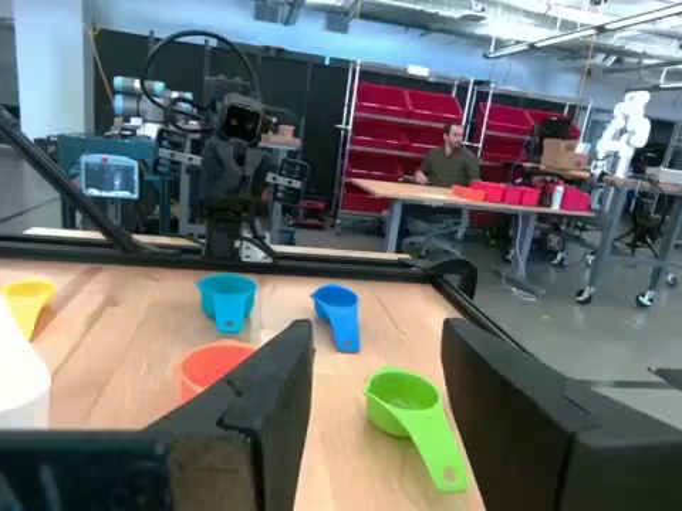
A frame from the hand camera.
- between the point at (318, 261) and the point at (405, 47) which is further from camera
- The point at (405, 47)
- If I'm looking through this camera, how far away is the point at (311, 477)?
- Approximately 0.34 metres
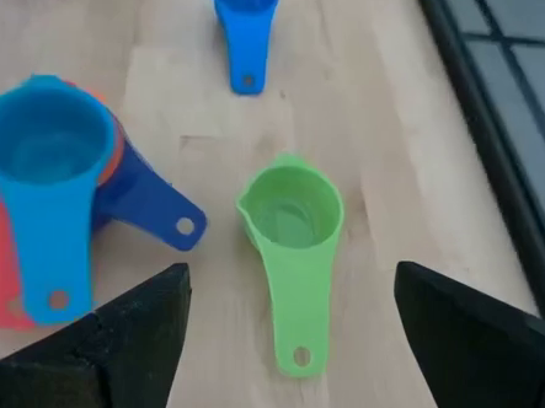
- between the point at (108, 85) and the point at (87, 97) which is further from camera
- The point at (108, 85)
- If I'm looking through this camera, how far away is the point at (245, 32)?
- Approximately 0.34 metres
